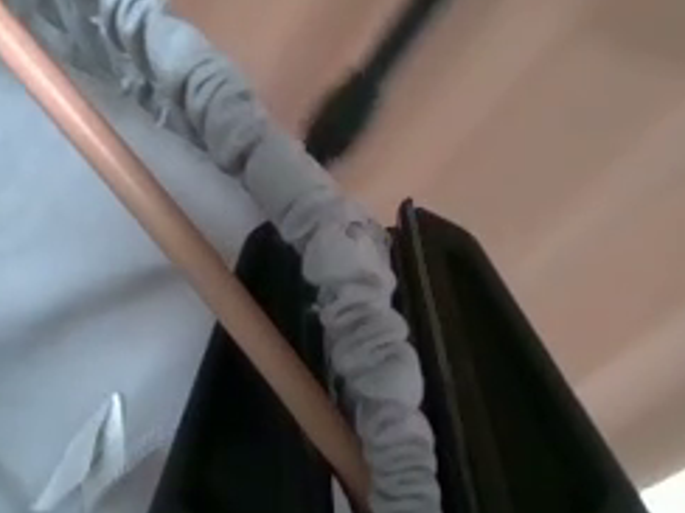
Measured from the camera, the spot at (523, 107) is 95.1 cm away.
A string stretched from the spot at (624, 360) to the spot at (607, 102) would measure 39.1 cm.
For the spot at (666, 197) versus the spot at (649, 396), closer to the camera is the spot at (666, 197).
Taking depth into account, the spot at (562, 236) and the spot at (416, 141) are 22.7 cm apart.
Relative to the camera, the spot at (624, 360) sits at a depth of 118.1 cm.
